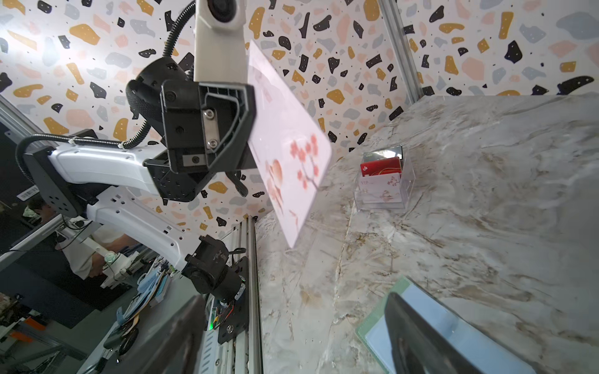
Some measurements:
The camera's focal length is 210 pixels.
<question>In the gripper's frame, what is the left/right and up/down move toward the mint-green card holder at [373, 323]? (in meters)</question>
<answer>0.109 m to the right, 0.200 m down.</answer>
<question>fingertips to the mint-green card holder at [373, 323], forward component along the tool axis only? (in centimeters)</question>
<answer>11.3 cm.</answer>
